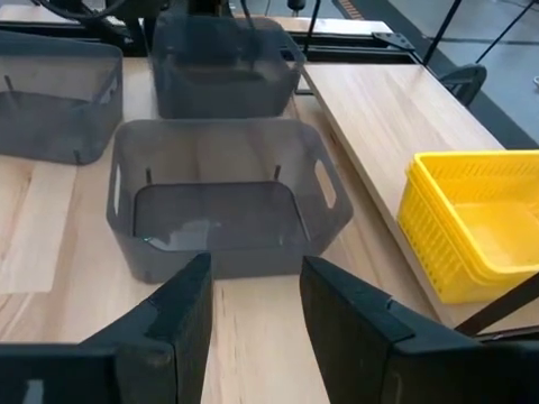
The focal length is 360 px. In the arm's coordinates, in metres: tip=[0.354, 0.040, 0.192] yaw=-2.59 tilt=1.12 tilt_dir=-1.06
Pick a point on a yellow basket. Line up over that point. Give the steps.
Yellow basket: at (499, 225)
Where the gripper would land: below the image
Offset right in the image ≈ 0.259 m
Offset up in the image ≈ 0.157 m
Image right, in the arm's axes = (cos(yaw), sin(yaw)) = (cos(-2.59), sin(-2.59)) = (-0.852, -0.524)
Image up, in the arm's axes = (-sin(yaw), cos(yaw)) = (0.524, -0.852)
Move = offset right · image right + offset up · image up = 0.259 · (-0.852, -0.524) + 0.157 · (0.524, -0.852) = (-0.138, -0.269) m
New position = tip + move = (0.354, 0.040) + (-0.138, -0.269) = (0.216, -0.229) m
Distance to move = √((-0.138)² + (-0.269)²) = 0.302 m
Lined up before the move (within 0.02 m)? 0.302 ≥ 0.02, so no
